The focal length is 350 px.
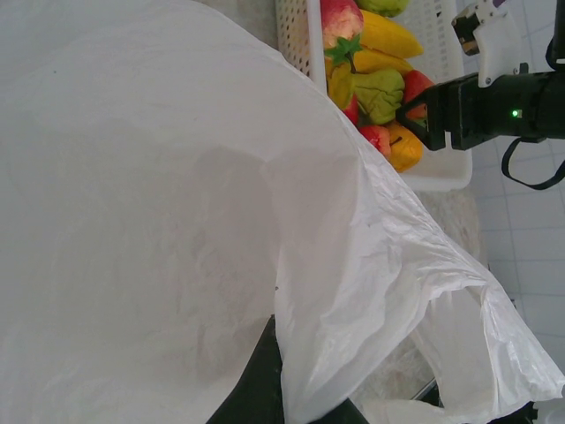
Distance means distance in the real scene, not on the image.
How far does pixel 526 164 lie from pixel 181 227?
2.178 ft

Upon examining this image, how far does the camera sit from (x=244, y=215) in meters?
0.32

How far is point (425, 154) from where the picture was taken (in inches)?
18.35

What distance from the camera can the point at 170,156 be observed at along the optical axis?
309 mm

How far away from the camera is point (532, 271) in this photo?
68.4cm

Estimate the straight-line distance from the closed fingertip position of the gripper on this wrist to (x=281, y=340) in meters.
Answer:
0.02

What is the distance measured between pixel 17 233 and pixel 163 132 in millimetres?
136

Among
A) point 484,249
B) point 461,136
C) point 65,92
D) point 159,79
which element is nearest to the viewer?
point 65,92

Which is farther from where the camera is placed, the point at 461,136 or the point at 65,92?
the point at 461,136

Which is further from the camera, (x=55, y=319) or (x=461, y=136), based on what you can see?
(x=461, y=136)

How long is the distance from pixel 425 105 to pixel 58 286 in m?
0.38

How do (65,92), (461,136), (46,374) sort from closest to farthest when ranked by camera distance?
(46,374) → (65,92) → (461,136)

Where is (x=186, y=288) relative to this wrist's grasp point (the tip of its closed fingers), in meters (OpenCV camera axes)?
(-0.085, 0.033, 0.209)

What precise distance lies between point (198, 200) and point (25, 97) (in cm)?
15.1

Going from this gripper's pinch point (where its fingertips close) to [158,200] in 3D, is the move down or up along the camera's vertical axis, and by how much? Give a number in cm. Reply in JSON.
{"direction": "up", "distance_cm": 4.5}

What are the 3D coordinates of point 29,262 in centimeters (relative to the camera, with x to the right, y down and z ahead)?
(-18.4, 3.6, 25.0)

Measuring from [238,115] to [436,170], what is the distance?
0.28 m

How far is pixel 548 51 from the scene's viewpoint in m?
0.28

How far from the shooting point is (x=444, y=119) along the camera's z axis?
0.35 meters

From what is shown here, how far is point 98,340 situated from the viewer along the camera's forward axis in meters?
0.27

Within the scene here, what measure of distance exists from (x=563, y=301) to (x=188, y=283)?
72.3cm

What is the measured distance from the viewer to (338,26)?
1.000 ft

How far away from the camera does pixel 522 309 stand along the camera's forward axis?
28.15 inches

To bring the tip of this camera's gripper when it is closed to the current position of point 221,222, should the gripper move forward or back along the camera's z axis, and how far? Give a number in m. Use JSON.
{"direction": "forward", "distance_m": 0.224}

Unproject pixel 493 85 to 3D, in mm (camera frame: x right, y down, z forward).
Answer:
(200, -121, 323)

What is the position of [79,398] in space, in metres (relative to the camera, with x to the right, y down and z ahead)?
(-0.151, 0.138, 0.256)
